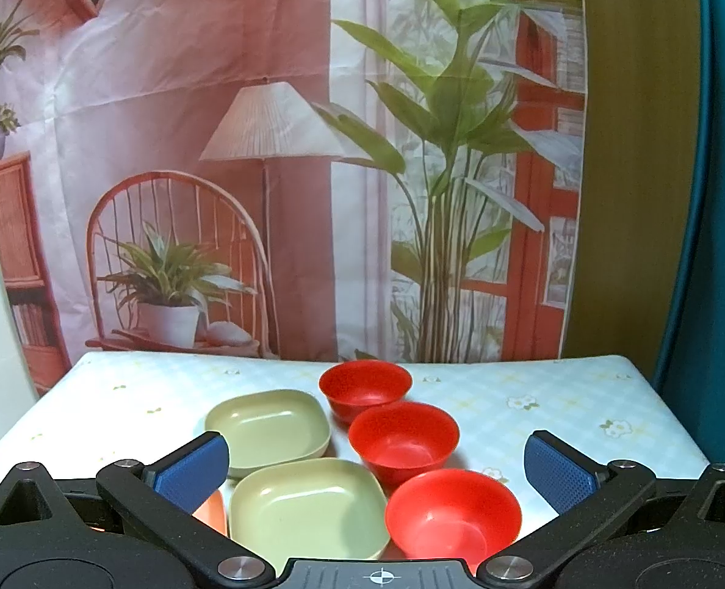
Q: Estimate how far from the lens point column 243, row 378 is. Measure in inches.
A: 27.0
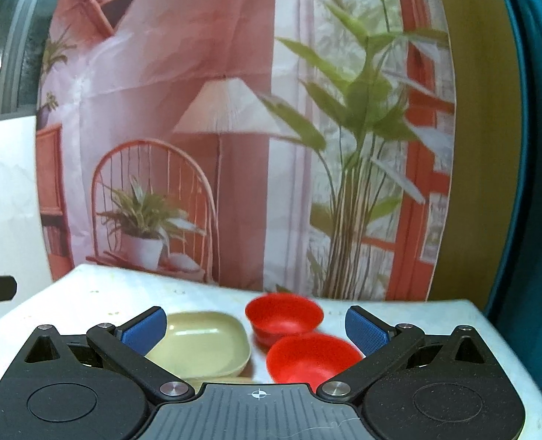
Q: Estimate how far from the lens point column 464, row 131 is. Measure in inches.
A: 18.5
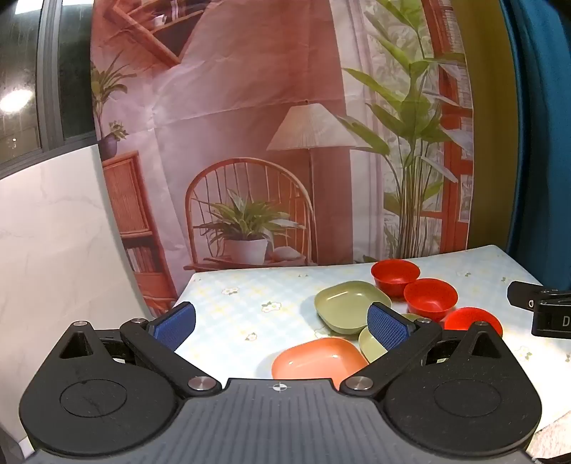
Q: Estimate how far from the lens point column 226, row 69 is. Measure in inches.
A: 24.9
